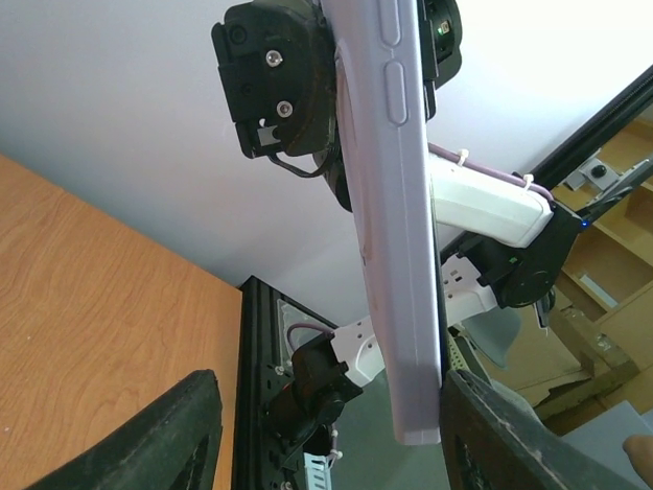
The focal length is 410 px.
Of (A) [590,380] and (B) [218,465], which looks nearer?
(B) [218,465]

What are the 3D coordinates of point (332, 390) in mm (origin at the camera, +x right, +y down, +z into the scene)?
(7, 175, 490)

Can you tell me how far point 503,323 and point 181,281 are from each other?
2074mm

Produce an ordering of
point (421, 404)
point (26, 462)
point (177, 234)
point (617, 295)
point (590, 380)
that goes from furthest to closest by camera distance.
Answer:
point (617, 295), point (590, 380), point (177, 234), point (26, 462), point (421, 404)

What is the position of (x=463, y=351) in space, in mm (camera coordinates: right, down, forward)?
(377, 294, 1127)

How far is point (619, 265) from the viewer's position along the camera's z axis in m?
3.22

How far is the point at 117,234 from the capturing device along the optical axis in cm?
61.6

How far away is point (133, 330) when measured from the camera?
507 millimetres

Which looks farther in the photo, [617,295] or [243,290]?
[617,295]

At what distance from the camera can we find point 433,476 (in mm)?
747

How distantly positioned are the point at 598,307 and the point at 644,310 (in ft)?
1.01

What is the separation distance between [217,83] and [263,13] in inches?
19.07

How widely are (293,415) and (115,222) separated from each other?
401 mm

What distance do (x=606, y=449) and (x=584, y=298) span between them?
1193 mm

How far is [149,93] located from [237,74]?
495 mm

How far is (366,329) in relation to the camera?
1.614ft

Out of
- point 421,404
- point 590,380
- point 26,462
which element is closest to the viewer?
point 421,404

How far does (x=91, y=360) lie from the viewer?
438mm

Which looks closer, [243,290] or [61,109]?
[61,109]

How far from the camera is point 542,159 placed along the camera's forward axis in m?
0.75

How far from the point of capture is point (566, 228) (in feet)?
1.32

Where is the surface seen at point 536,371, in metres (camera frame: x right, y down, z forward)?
(1.502, 0.905, 2.914)

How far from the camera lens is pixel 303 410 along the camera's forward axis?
0.51 meters
